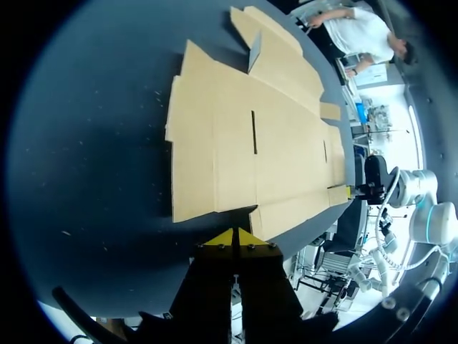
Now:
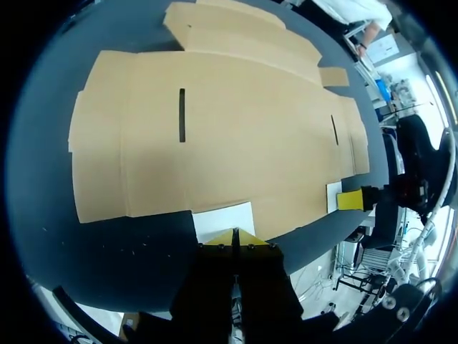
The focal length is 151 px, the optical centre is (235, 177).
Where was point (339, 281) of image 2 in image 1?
[299, 281]
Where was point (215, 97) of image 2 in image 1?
[270, 122]
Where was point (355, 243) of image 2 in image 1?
[316, 246]
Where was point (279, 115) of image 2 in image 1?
[299, 141]
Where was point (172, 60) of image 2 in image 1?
[241, 77]
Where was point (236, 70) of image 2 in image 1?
[279, 101]
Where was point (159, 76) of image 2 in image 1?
[234, 90]
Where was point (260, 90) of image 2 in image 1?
[291, 120]
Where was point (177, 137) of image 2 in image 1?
[253, 149]
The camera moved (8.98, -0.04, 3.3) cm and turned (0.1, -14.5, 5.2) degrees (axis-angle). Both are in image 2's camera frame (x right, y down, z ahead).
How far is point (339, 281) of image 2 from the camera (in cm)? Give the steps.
Match in image 1: (299, 281)
Lens distortion: too large to triangulate
Estimated depth ≈ 123.4 cm
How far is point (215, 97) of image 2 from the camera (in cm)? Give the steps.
Match in image 1: (270, 122)
Lens distortion: too large to triangulate
Estimated depth ≈ 11.3 cm
